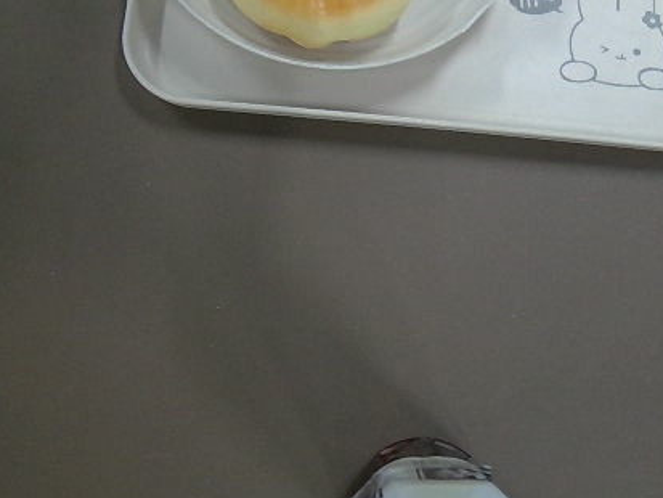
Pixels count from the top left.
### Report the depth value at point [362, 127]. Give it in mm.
372 mm

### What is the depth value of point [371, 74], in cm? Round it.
37 cm

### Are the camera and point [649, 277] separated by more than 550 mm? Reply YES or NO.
NO

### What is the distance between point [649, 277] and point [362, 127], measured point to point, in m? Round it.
0.16 m

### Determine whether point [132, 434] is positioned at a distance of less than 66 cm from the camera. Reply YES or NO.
YES

